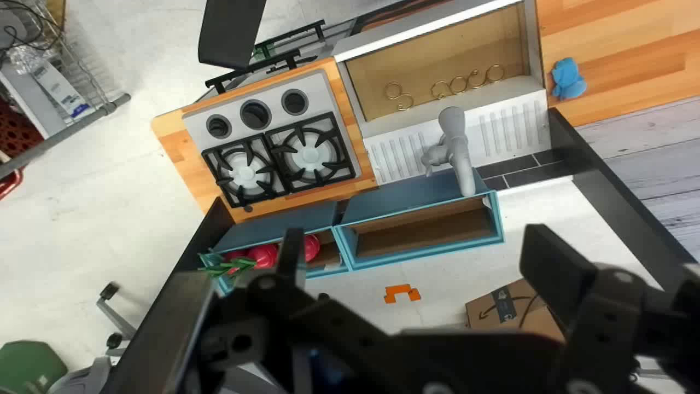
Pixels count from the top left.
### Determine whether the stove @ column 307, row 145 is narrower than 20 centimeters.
yes

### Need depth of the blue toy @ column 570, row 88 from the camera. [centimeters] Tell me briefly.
From the lens, the blue toy @ column 570, row 88 is about 64.8 centimeters away.

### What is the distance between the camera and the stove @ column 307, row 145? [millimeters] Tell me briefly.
From the viewpoint of this photo, the stove @ column 307, row 145 is 791 millimeters away.

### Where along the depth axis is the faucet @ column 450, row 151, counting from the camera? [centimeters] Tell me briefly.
The depth of the faucet @ column 450, row 151 is 53.2 centimeters.

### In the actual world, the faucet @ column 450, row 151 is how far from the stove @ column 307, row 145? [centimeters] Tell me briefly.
Between the faucet @ column 450, row 151 and the stove @ column 307, row 145, the distance is 34.1 centimeters.

